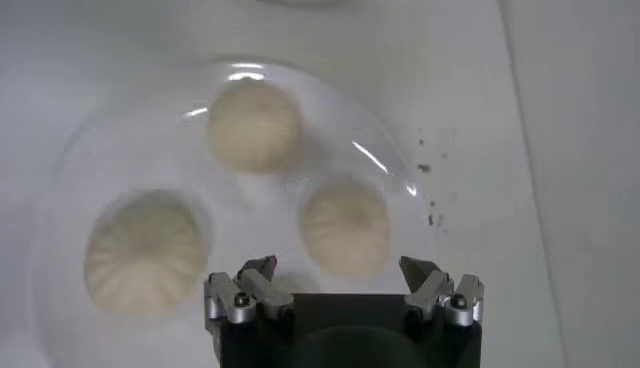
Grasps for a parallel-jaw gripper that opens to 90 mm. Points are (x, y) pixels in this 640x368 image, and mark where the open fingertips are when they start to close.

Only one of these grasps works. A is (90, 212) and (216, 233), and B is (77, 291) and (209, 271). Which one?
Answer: B

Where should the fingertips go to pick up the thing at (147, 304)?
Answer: [[78, 246], [208, 267]]

